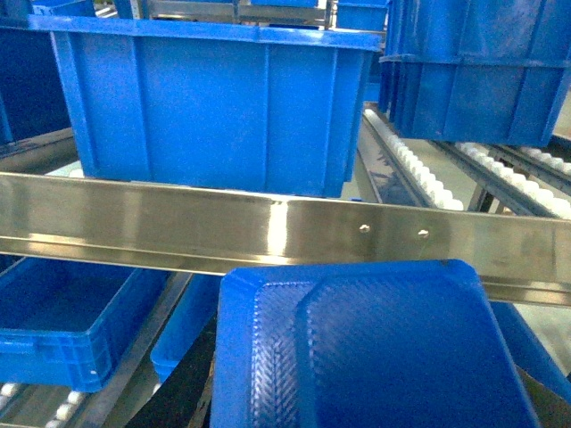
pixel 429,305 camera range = 2.7 in
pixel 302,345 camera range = 2.6 in
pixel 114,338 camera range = 31.4 in
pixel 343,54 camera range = 13.2 in
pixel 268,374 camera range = 2.5 in
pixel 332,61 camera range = 13.3 in
